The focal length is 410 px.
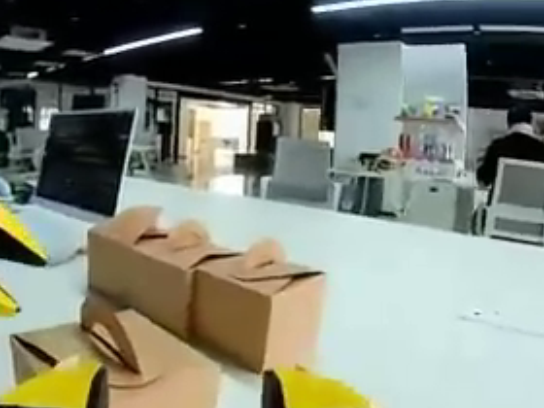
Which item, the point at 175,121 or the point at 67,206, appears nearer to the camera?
the point at 67,206

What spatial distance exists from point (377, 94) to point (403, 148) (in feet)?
5.005

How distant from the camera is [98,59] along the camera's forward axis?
5.013 meters

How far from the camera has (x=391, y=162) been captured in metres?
3.672

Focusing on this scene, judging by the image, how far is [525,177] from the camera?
2.262 m

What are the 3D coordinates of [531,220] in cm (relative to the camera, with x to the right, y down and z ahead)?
(172.8, 13.3, 230.3)

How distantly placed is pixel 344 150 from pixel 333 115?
53.3 cm

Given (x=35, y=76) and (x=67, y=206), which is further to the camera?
(x=35, y=76)

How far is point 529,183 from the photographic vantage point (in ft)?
7.419

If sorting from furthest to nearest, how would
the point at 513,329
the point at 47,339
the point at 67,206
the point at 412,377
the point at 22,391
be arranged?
the point at 67,206 > the point at 513,329 > the point at 412,377 > the point at 47,339 > the point at 22,391

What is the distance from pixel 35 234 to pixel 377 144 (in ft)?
16.250

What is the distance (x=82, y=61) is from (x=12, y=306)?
18.882 ft

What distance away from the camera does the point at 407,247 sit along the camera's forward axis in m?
0.893

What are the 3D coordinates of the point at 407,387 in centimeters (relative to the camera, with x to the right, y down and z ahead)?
(13.6, 17.3, 34.9)

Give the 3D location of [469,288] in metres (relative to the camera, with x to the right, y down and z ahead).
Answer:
(0.337, 0.142, 0.624)

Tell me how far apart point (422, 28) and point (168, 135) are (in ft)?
12.060

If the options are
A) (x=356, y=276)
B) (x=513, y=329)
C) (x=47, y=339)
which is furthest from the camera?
(x=356, y=276)

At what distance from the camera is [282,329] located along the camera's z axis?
36.9 centimetres

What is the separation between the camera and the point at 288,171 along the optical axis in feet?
10.631

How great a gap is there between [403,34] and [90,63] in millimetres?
4341

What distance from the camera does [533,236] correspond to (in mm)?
2301

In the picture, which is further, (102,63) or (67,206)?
(102,63)

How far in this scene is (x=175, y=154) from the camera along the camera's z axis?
5.173 metres
